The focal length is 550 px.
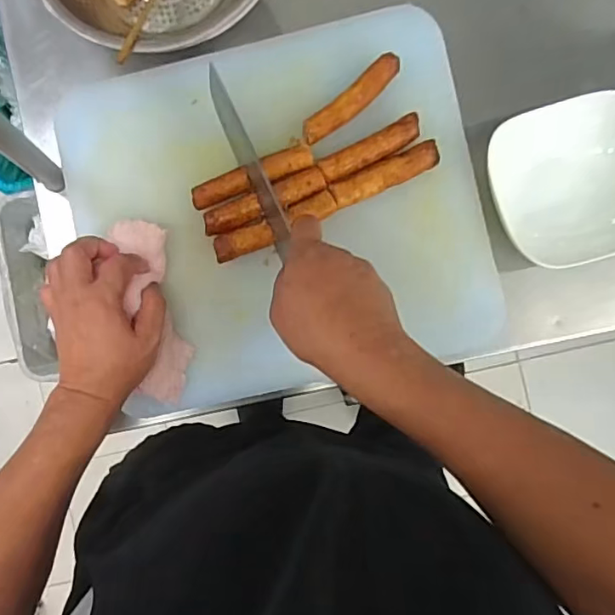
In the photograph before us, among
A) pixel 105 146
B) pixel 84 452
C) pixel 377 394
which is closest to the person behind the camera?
pixel 377 394

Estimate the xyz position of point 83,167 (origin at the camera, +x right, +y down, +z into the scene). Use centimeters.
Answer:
(-22.8, -14.1, 52.5)

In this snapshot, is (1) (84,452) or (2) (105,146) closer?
(1) (84,452)

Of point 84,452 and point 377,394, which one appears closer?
point 377,394

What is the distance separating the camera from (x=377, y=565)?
25.3 cm

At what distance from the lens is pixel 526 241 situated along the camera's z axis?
1.981 ft

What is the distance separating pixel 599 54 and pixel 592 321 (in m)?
0.281

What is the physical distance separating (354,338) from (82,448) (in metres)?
0.239

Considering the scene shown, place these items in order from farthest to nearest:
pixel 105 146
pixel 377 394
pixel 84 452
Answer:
pixel 105 146 > pixel 84 452 > pixel 377 394

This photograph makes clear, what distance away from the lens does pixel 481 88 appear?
627 millimetres

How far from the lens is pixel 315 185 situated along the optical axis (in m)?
0.533

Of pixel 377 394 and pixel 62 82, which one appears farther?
pixel 62 82

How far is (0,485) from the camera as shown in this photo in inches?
15.14

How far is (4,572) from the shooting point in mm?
353

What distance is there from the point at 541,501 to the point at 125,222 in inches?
16.11

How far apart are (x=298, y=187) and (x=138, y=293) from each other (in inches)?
7.18

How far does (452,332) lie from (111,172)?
0.373m

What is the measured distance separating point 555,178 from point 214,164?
338mm

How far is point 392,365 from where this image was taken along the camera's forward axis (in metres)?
0.389

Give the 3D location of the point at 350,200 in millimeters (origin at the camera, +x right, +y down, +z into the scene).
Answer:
(34, -100, 536)

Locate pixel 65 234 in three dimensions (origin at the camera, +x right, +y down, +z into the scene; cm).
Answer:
(-26.1, -7.8, 55.0)

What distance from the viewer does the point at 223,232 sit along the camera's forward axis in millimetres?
525

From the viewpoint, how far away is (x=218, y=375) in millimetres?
548
